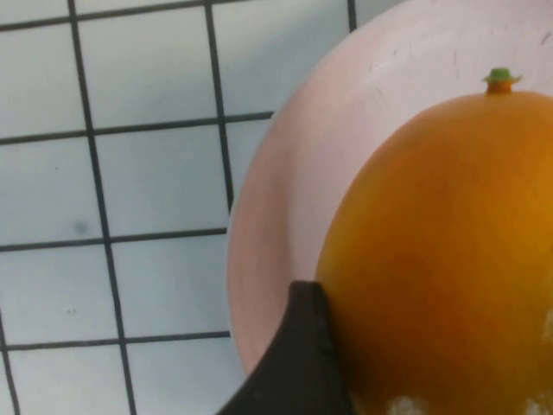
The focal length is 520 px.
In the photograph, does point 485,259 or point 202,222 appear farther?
point 202,222

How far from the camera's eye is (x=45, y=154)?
19.8 cm

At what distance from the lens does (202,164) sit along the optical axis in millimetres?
191

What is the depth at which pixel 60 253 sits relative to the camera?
7.96 inches

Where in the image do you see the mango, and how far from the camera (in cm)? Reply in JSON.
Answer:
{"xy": [449, 260], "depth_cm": 9.0}

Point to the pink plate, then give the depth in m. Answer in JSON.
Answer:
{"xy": [294, 173], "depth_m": 0.178}

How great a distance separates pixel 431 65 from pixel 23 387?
197mm

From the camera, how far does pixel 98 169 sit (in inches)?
7.71

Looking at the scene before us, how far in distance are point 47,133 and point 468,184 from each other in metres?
0.159

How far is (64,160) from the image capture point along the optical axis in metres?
0.197

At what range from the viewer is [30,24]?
0.192 metres

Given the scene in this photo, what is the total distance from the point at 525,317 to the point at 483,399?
0.050 feet

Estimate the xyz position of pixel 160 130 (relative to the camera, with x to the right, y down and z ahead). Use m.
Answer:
(-0.041, -0.031, 0.191)

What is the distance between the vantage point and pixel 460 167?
3.76 inches

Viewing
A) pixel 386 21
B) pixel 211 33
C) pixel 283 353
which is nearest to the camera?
pixel 283 353

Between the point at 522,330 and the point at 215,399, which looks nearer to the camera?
the point at 522,330

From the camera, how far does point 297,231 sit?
184mm

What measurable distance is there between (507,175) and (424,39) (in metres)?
0.091

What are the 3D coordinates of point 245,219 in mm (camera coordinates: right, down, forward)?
(-9, 2, 174)
